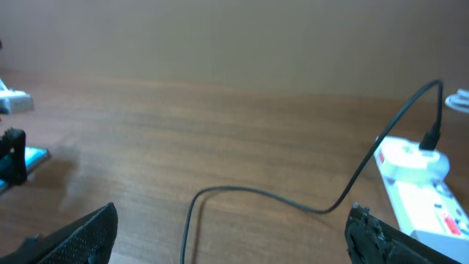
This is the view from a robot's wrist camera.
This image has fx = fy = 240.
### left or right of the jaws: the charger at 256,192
right

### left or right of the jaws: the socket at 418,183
right

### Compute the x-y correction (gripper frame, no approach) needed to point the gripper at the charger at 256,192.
31 mm right, then 131 mm down

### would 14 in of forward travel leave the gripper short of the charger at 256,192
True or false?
false

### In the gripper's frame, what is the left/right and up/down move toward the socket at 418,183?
221 mm right, then 103 mm down

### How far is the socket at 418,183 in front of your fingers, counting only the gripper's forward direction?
160 mm

